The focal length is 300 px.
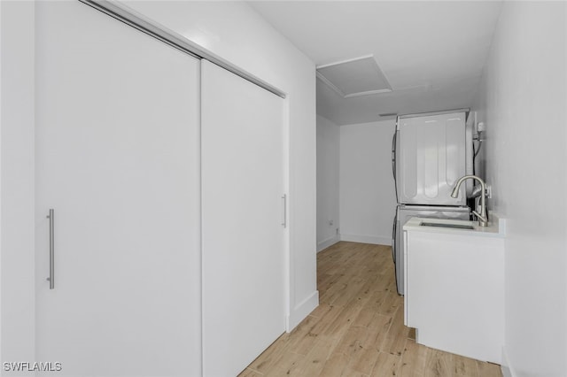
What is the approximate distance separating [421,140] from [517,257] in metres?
1.77

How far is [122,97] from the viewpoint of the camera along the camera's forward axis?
1.25 m

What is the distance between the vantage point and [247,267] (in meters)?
1.99

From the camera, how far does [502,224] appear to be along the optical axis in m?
1.96

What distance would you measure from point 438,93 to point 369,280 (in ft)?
8.35

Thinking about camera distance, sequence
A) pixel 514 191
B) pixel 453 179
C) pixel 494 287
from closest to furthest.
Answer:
1. pixel 514 191
2. pixel 494 287
3. pixel 453 179

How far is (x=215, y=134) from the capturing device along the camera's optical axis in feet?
5.62

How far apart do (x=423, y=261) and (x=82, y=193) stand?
215 cm

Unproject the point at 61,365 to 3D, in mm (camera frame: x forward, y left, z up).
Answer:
(1061, 785, -628)

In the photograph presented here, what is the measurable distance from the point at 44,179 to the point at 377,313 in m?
2.70

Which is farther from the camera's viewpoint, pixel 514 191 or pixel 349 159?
pixel 349 159

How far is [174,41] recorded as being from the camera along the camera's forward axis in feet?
4.83

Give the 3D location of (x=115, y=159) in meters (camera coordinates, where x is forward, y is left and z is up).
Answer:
(1.23, 0.69, 0.12)

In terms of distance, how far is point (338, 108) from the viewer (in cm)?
469

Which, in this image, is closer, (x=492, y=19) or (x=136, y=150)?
(x=136, y=150)

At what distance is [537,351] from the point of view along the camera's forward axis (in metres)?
1.21

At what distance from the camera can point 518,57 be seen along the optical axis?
1.53 m

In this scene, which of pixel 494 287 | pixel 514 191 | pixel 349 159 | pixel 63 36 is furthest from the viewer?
pixel 349 159

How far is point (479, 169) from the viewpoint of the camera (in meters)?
3.56

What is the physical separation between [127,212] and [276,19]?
1650 mm

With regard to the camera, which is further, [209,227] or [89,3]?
[209,227]

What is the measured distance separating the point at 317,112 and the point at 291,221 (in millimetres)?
3060

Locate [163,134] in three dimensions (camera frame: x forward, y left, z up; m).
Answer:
(1.43, 0.57, 0.26)
